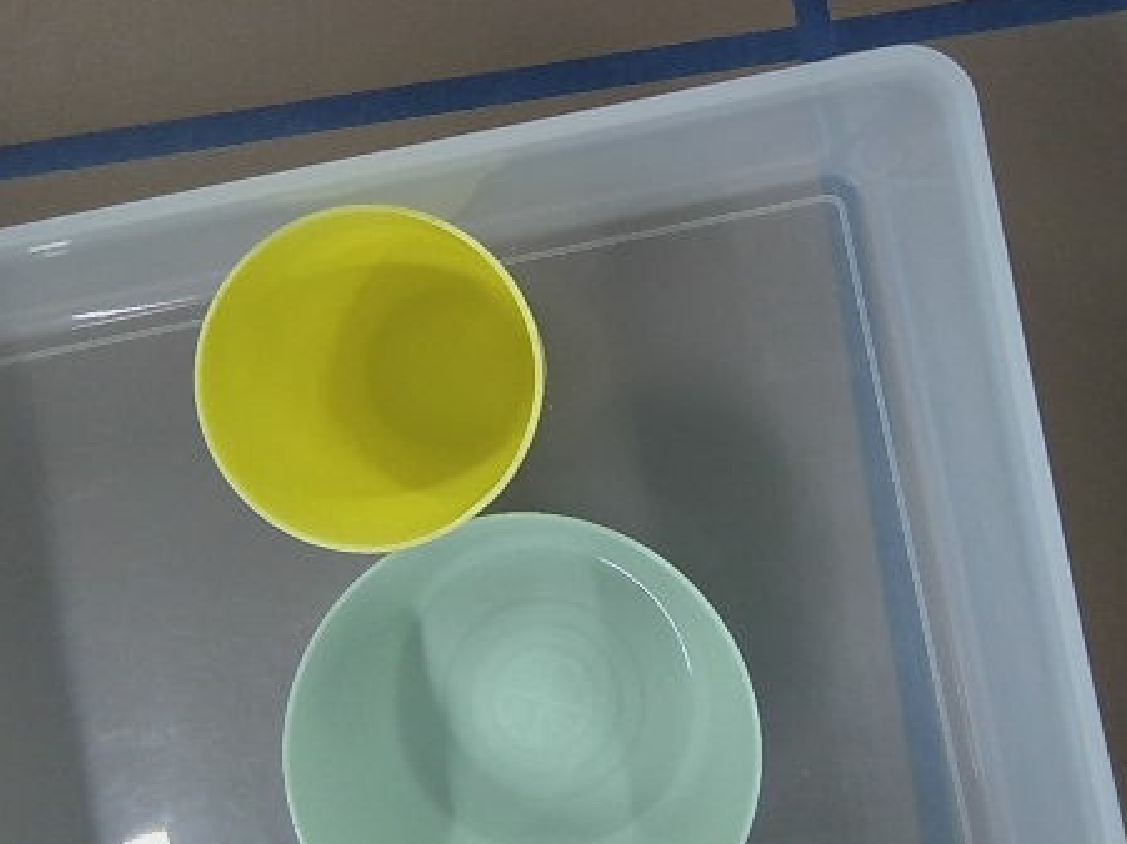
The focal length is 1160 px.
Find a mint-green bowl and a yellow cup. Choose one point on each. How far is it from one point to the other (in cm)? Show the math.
Mint-green bowl: pixel (521, 722), depth ≈ 32.7 cm
Yellow cup: pixel (366, 375), depth ≈ 32.4 cm
Difference in the image plane ≈ 10.7 cm
Depth difference = 32.7 - 32.4 = 0.3 cm
Distance = √(difference in the image plane² + depth difference²) = √(10.7² + 0.3²) = 10.7 cm
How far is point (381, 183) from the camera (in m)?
0.252
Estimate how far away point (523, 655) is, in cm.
32.8
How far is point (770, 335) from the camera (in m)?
0.337
